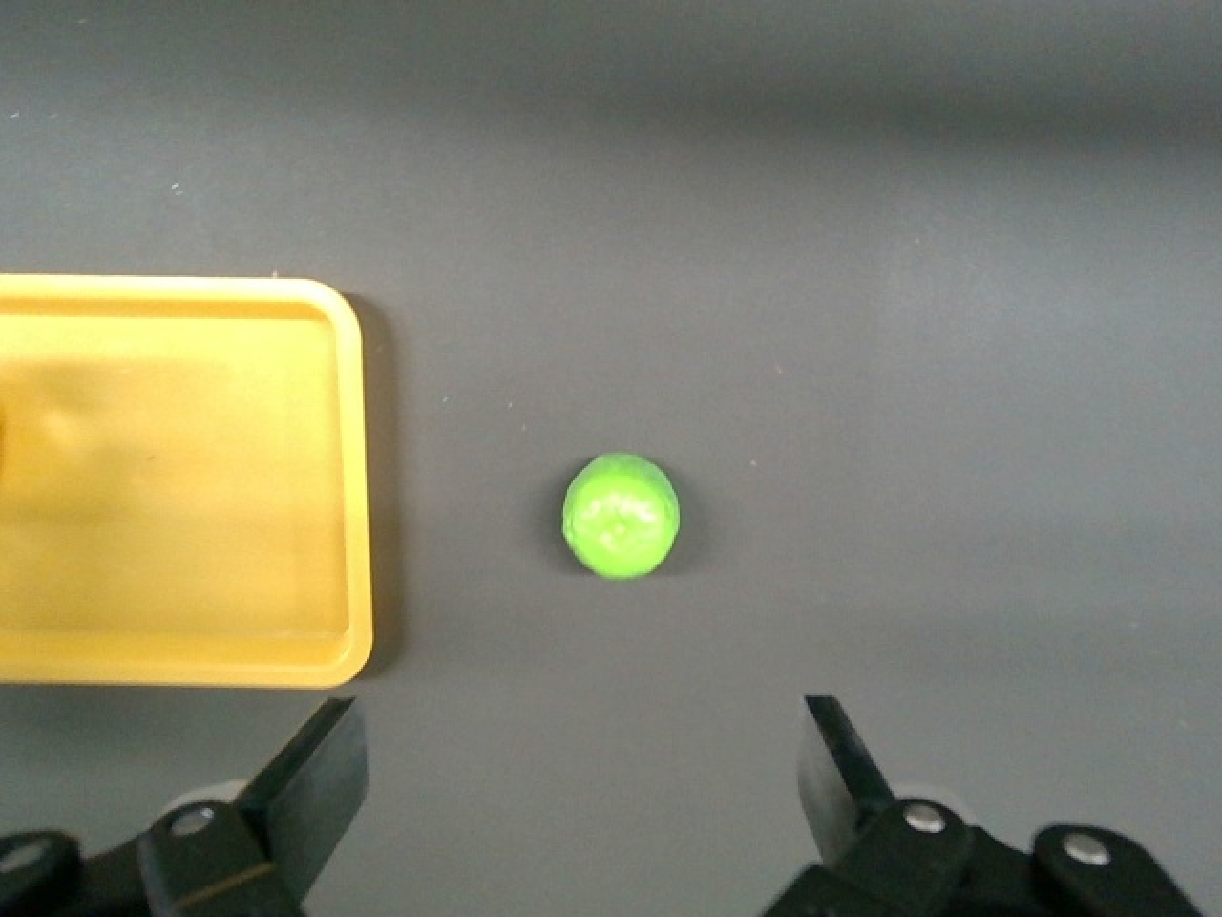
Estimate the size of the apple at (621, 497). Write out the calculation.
Actual size ≈ 7.7 cm
Edges: (621, 453), (621, 579)
Size in the image = 579 - 453 = 126 px
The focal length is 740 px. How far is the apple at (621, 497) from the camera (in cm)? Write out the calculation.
Depth = focal length * actual size / size in the image = 740 * 7.7 / 126 = 45.2 cm
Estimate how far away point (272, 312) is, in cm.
46.7
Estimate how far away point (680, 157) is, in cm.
46.4
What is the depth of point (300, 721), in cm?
52.1
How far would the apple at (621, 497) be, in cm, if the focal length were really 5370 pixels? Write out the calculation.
Depth = focal length * actual size / size in the image = 5370 * 7.7 / 126 = 328.2 cm
